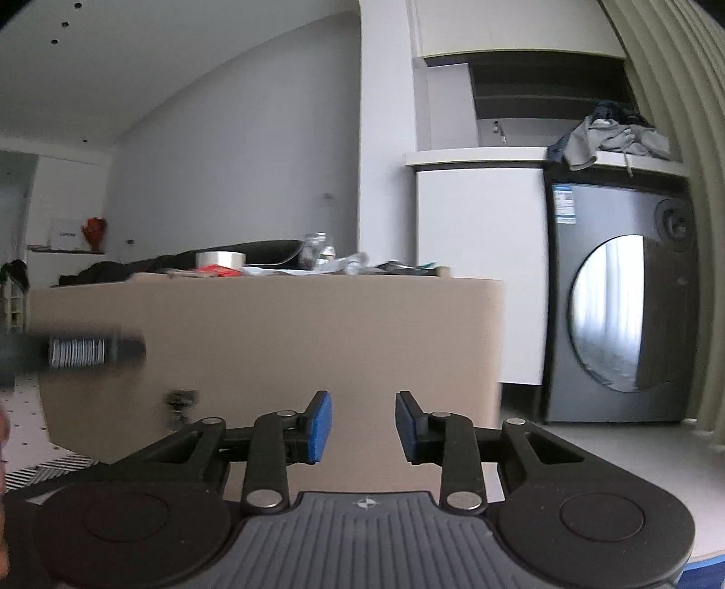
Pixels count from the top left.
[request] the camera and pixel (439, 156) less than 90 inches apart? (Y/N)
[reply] Y.
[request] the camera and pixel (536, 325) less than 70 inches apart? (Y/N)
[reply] Y.
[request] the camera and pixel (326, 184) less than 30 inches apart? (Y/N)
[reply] N.
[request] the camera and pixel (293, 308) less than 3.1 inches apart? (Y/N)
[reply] N.
